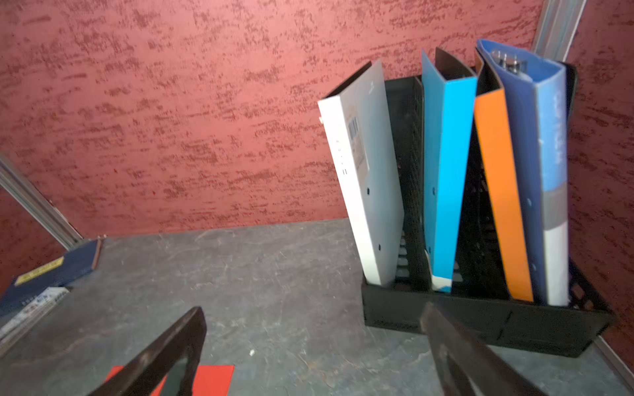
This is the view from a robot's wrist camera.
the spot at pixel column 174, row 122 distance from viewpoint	475 mm
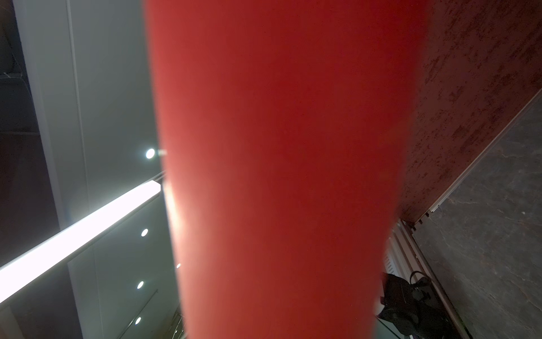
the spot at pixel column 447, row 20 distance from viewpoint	466 mm
